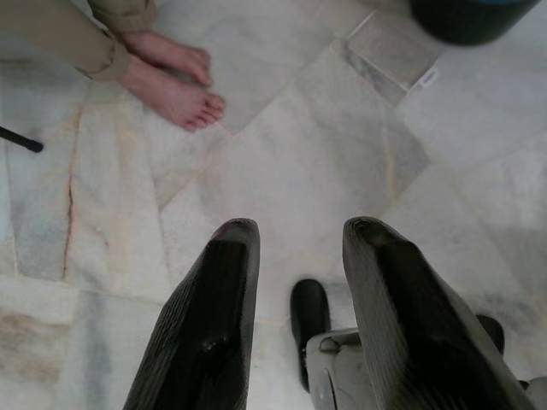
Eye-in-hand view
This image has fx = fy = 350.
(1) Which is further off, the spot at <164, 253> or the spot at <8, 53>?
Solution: the spot at <8, 53>
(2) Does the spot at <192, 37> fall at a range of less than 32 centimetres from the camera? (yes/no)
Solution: No
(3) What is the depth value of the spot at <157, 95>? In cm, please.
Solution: It's roughly 71.2 centimetres from the lens.
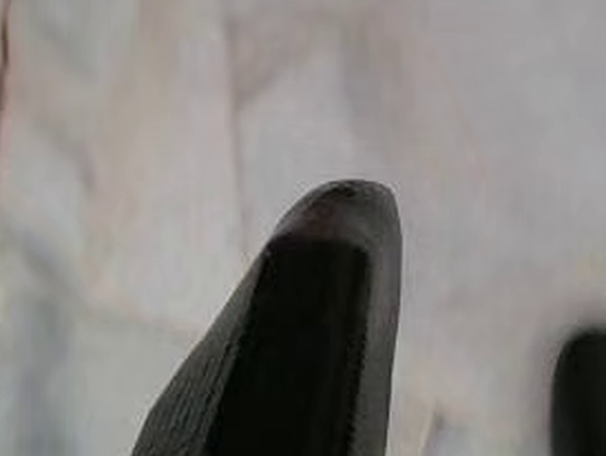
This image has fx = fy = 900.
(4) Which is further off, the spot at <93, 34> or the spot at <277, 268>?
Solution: the spot at <93, 34>
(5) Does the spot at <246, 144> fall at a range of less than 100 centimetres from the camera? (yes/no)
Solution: Yes
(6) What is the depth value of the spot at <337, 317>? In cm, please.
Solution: It's roughly 7.0 centimetres from the lens.
